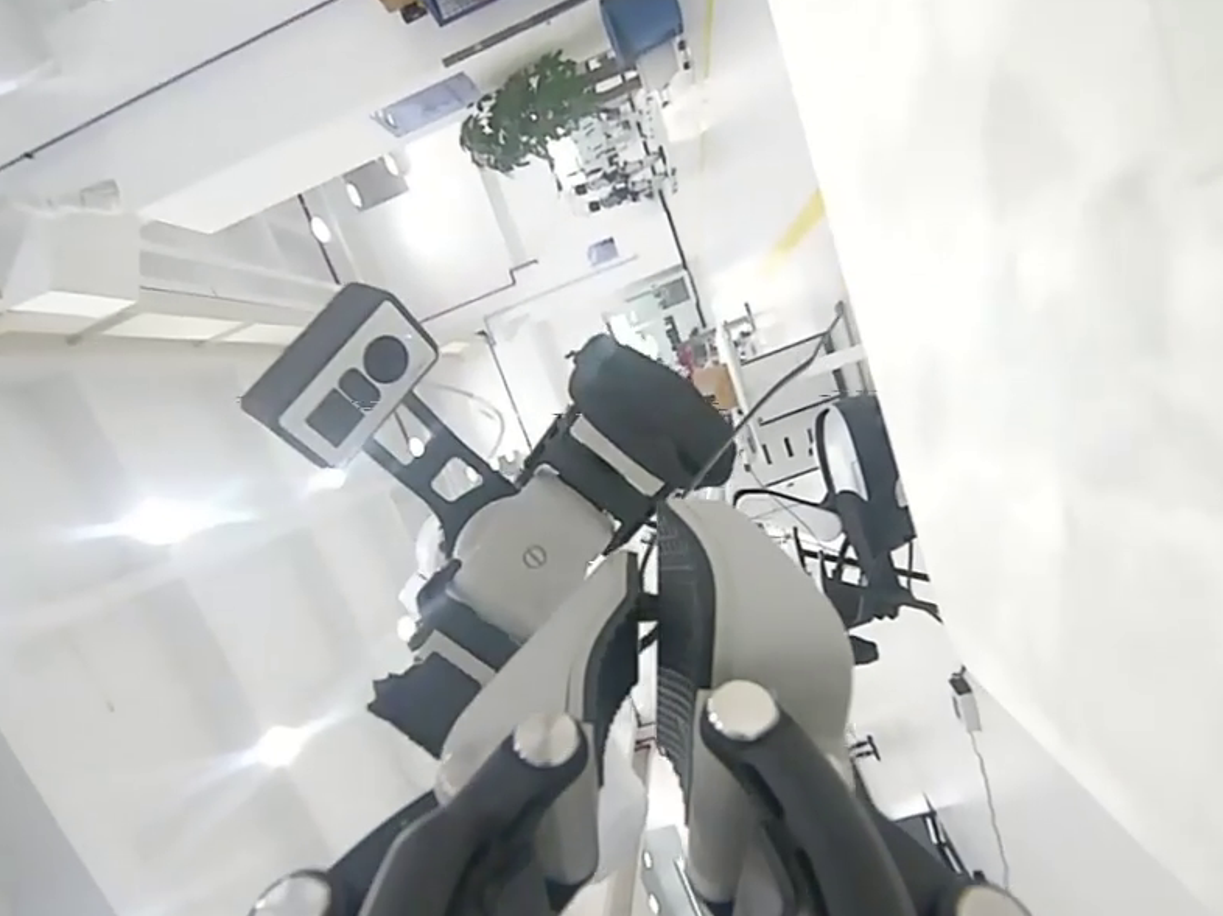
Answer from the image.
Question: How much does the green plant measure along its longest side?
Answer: 1.05 metres

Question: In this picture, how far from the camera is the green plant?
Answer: 5.16 metres

